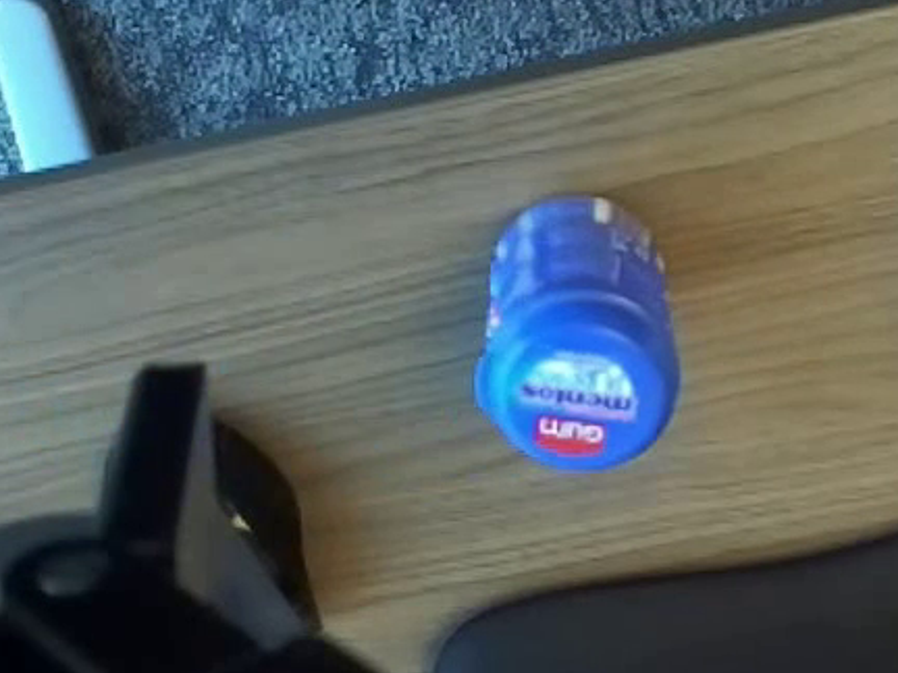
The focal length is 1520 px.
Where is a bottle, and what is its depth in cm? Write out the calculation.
Position in the image: (583, 364)
Endpoints: (487, 320), (672, 346)
Size in the image = sqrt((672 - 487)^2 + (346 - 320)^2) = 187 px
Actual size: about 5.6 cm
Distance = focal length * actual size / size in the image = 1520 * 5.6 / 187 = 45.5 cm
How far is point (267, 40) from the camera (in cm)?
126.9
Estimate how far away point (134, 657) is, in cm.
10.4
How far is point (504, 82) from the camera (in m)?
0.510
